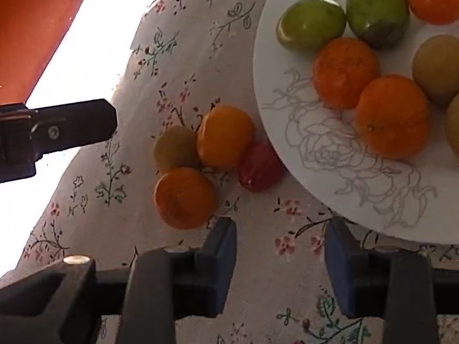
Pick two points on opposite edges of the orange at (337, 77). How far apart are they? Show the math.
True size ≈ 3.2 cm
Opposite edges: (321, 99), (364, 43)
Size in pixels = √((364 − 321)² + (99 − 43)²) = 71 px
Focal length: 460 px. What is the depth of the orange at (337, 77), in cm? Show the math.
Depth = focal length × true size ÷ size in pixels = 460 × 3.2 ÷ 71 = 20.7 cm
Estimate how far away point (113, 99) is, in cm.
31.1
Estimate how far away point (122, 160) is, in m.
0.282
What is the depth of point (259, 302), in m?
0.198
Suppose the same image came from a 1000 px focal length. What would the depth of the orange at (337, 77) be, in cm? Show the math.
Depth = focal length × true size ÷ size in pixels = 1000 × 3.2 ÷ 71 = 45.1 cm
